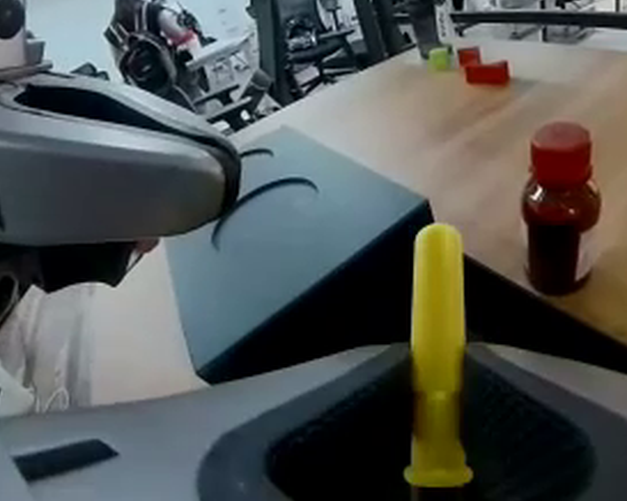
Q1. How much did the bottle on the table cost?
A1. I can't tell from the photo.

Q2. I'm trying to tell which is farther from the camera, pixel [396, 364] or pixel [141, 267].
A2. pixel [141, 267]

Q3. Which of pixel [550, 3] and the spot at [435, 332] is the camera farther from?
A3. pixel [550, 3]

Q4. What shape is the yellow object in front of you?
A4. It is long and narrow with a rounded top and a flared lower end.

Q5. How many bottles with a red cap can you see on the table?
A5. Just one.

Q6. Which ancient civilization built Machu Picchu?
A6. Machu Picchu was built by the Inca civilization in the 15th century.

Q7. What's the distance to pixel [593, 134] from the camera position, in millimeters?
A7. 252 mm

